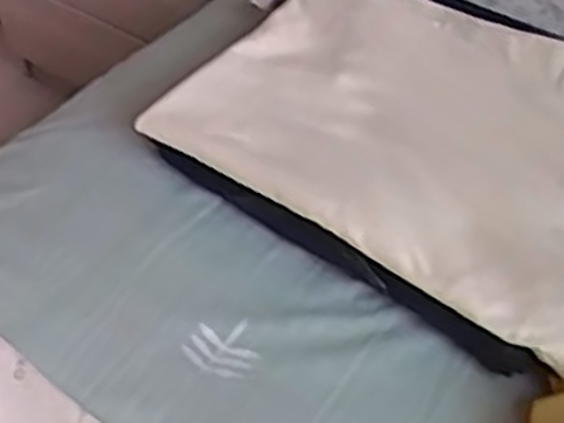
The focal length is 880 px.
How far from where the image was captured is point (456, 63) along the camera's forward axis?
640mm

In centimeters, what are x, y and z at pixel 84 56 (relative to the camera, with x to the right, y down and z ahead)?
(-27.5, -21.5, 123.5)

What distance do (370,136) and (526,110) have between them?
115 mm

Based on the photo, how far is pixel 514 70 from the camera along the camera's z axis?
633mm

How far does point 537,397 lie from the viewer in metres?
0.510

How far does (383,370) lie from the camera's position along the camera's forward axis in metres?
0.531

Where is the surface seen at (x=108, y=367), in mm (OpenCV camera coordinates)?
(-103, 93, 530)

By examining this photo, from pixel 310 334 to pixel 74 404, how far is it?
5.72 inches

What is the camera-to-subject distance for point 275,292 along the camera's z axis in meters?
0.566

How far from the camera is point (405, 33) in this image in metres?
0.661

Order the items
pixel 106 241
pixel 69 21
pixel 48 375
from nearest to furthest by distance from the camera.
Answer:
pixel 48 375
pixel 106 241
pixel 69 21

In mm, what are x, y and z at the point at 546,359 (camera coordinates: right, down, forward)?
(152, 85, 498)

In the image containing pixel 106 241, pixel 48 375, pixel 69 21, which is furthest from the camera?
pixel 69 21

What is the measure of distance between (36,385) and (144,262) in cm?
11.6

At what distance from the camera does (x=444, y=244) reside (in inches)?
21.18

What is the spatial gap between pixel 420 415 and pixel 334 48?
287 mm

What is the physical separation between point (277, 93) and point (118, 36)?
61.5 cm

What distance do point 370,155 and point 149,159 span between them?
0.171 m

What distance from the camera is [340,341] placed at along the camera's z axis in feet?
1.784

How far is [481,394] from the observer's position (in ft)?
1.703

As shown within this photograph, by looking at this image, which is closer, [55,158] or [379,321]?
[379,321]

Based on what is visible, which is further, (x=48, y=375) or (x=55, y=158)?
(x=55, y=158)

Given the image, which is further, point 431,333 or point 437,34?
point 437,34
